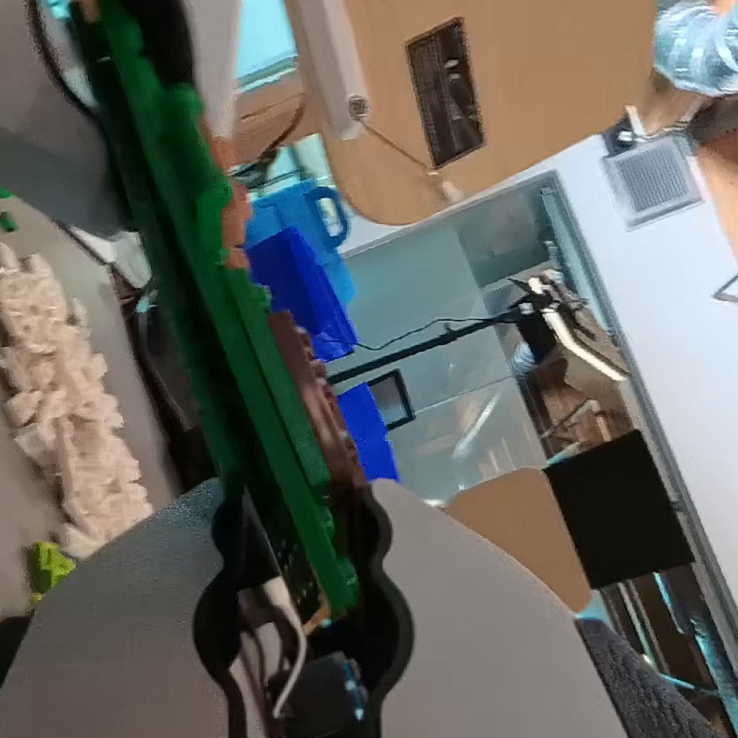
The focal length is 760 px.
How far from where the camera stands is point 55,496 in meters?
0.236

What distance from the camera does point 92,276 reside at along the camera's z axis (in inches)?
16.74

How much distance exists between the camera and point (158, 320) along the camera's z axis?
548 millimetres

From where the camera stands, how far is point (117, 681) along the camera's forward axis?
77mm

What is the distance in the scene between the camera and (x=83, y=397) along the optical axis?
0.877 ft

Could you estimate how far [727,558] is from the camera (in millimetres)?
3740

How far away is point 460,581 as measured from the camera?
9.8 cm

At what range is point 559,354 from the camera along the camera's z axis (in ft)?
5.675

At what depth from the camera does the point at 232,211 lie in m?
0.110
